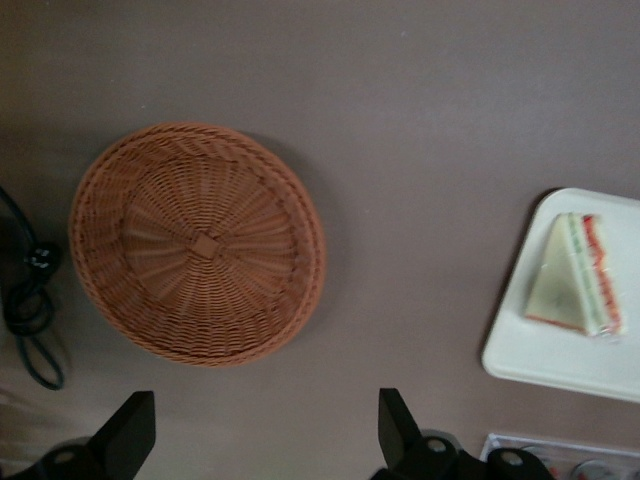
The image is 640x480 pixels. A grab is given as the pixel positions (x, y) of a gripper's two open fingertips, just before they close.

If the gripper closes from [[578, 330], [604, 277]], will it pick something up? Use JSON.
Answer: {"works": false, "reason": "slips"}

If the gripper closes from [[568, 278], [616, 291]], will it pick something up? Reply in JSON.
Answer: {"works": true}

